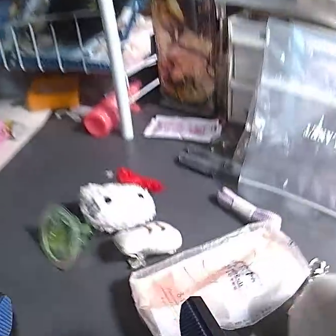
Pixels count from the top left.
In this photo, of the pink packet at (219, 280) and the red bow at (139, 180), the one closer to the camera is the pink packet.
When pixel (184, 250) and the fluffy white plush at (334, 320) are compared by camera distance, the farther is pixel (184, 250).
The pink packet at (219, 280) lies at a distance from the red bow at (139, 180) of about 10.4 cm.
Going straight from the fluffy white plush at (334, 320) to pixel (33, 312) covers 18.8 cm.
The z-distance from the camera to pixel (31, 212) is 25.9 cm.
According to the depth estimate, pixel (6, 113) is 40.3 cm from the camera.
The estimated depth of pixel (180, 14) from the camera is 32.7 cm.
